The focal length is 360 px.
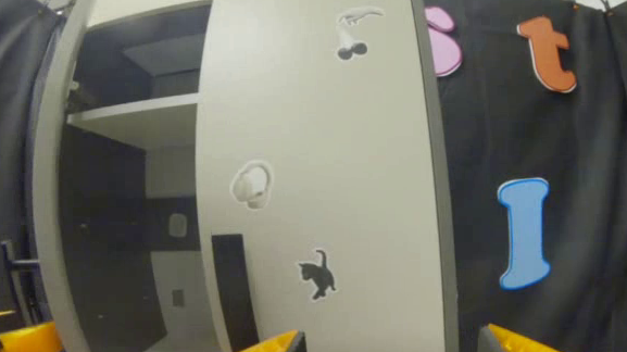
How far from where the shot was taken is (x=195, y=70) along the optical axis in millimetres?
666

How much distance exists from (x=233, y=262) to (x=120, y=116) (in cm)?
28.3

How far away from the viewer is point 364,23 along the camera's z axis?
0.417 meters

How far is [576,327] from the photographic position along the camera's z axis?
0.734 meters

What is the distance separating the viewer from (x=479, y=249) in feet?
2.494

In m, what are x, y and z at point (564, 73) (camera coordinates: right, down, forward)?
(0.711, -0.358, 0.780)

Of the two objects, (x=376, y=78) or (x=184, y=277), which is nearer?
(x=376, y=78)

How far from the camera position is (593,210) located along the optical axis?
739 mm

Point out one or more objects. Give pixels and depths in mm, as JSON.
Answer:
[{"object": "shelf", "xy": [137, 117], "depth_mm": 450}]

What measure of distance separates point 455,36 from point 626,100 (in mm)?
629

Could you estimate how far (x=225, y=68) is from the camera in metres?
0.414

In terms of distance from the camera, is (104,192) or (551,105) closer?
(104,192)

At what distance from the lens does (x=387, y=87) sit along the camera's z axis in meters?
0.408

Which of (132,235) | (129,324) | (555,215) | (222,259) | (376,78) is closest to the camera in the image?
(222,259)

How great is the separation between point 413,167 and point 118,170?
1.599ft

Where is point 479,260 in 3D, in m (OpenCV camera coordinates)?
(0.403, 0.238, 0.760)

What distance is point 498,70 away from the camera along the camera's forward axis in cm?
78.7

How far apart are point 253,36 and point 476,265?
74.5 centimetres
